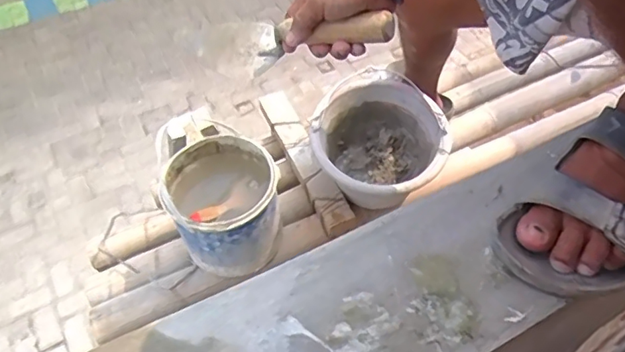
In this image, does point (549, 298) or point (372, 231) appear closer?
point (549, 298)

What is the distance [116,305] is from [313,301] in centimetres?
63.9

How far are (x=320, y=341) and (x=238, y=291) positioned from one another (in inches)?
2.82

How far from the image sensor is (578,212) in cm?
37.8

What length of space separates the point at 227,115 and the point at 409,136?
205.0 cm

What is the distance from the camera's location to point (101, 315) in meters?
0.910

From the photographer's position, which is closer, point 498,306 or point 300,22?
point 498,306

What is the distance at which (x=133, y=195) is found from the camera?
253.2cm

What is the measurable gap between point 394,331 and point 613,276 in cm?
16.6

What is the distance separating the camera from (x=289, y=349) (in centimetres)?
36.6

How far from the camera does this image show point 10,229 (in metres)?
2.552

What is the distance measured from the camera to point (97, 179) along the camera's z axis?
2.718 m

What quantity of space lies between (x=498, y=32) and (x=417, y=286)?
0.309 meters

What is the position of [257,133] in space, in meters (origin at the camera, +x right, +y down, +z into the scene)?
(-0.297, -0.233, 2.920)

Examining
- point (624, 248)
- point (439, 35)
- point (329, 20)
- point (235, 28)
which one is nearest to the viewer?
point (624, 248)

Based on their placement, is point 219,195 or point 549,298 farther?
point 219,195

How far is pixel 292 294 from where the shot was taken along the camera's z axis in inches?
15.43

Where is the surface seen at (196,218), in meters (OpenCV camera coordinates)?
(-0.177, 0.065, 0.833)

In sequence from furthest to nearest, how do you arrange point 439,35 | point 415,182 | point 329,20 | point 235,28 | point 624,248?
point 415,182 → point 439,35 → point 235,28 → point 329,20 → point 624,248

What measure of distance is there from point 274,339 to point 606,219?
253 mm

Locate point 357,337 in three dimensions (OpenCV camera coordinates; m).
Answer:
(0.032, 0.112, 0.370)

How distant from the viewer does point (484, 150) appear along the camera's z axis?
3.503ft

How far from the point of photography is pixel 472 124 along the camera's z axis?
3.664ft
